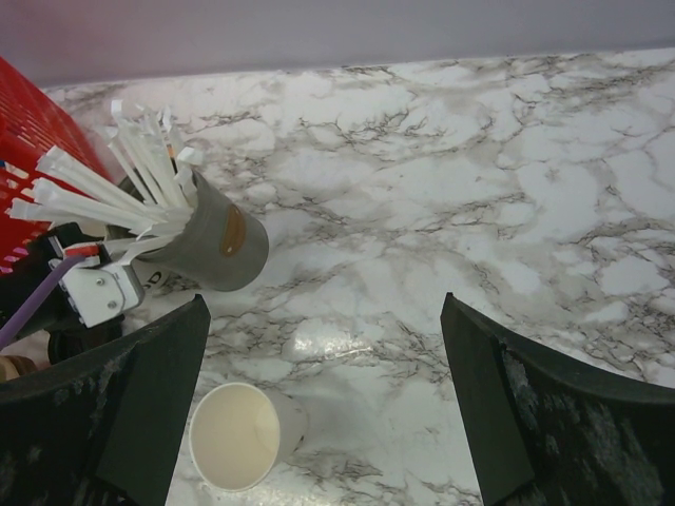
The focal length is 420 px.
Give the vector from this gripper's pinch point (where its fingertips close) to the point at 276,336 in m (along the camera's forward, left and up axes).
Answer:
(0.341, 0.069, -0.077)

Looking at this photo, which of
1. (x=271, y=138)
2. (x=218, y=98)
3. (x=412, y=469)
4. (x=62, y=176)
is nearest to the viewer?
(x=62, y=176)

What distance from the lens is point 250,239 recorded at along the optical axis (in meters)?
0.48

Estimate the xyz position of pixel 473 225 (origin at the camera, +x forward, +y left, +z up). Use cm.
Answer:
(46.6, -14.9, 3.4)

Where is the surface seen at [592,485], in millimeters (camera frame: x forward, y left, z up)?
(65, -40, -37)

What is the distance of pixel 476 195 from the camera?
1.559ft

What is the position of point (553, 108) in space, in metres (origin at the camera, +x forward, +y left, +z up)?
(0.481, -0.249, 0.172)

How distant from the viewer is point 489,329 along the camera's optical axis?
0.11m

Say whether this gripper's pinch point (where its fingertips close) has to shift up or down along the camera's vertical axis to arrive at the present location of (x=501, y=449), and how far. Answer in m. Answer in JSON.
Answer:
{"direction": "down", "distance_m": 0.026}

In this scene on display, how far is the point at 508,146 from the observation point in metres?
0.48

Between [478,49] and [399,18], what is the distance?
0.11 m

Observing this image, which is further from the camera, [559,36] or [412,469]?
[559,36]

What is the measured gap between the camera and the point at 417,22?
1.627ft

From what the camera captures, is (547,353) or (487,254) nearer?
(547,353)

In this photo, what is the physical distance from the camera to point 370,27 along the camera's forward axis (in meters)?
0.51

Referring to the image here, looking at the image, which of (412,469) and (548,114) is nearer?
(412,469)

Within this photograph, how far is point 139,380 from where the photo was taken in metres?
0.10

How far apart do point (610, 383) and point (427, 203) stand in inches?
16.77

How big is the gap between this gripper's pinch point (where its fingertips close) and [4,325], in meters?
0.30

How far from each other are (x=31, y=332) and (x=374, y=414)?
0.33 metres

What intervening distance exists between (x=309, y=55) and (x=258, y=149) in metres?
0.15

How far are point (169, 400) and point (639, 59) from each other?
0.59 m

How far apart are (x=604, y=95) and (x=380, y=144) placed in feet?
0.86

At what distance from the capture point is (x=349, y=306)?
0.48 meters

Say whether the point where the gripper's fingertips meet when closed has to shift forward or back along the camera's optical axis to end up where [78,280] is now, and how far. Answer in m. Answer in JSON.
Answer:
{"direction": "forward", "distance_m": 0.169}

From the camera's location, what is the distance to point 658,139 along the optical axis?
0.44 meters

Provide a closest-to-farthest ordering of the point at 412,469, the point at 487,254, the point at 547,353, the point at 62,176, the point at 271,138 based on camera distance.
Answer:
1. the point at 547,353
2. the point at 62,176
3. the point at 412,469
4. the point at 487,254
5. the point at 271,138
